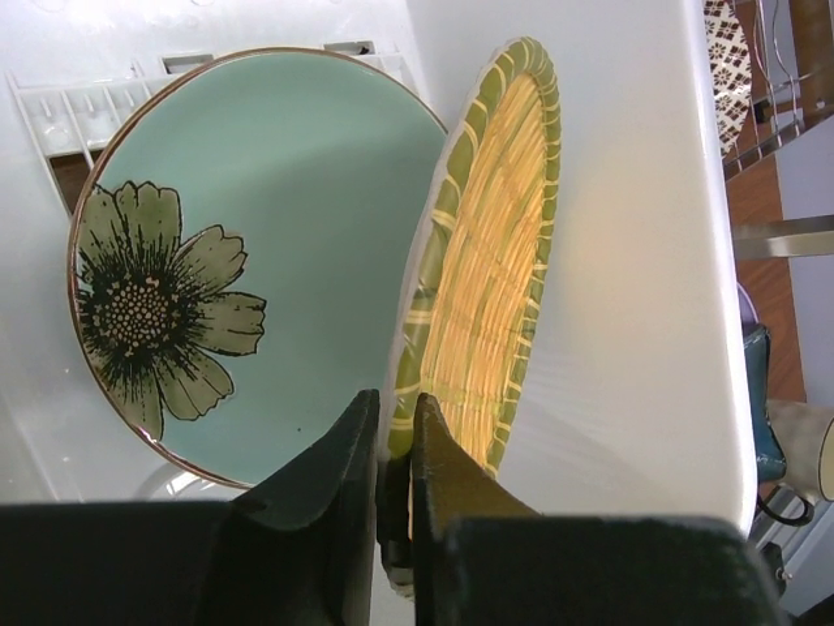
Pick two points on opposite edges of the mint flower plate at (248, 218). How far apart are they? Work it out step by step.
Physical span: about 18.2 cm
Edges: (187, 469), (291, 48)
Span in pixels = sqrt((291 - 187)^2 + (469 - 48)^2) = 434 px
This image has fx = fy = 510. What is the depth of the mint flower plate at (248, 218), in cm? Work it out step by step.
Distance from the camera = focal length * physical span / span in pixels = 510 * 18.2 / 434 = 21.4 cm
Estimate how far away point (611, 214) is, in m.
0.23
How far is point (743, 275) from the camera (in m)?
0.53
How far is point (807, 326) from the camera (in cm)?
66.1
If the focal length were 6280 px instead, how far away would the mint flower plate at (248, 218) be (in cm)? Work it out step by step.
Distance from the camera = focal length * physical span / span in pixels = 6280 * 18.2 / 434 = 263.4 cm
